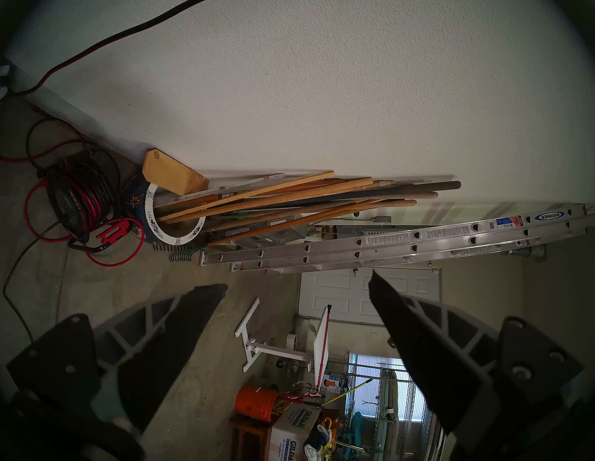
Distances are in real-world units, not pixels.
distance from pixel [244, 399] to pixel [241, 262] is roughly 1810 millimeters
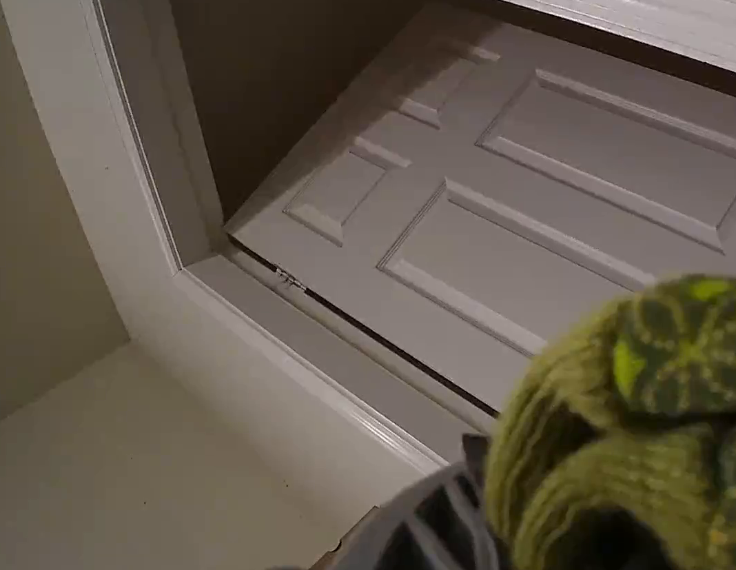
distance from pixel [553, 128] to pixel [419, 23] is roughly 537 millimeters
